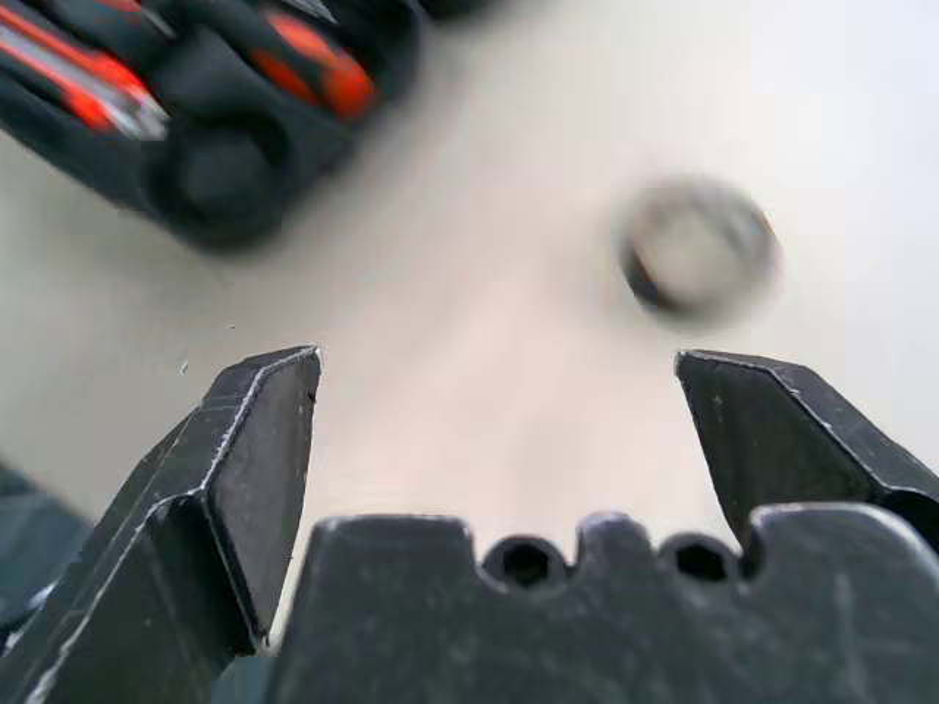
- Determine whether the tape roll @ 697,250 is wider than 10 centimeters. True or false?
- False
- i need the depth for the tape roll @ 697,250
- Around 223 millimeters.
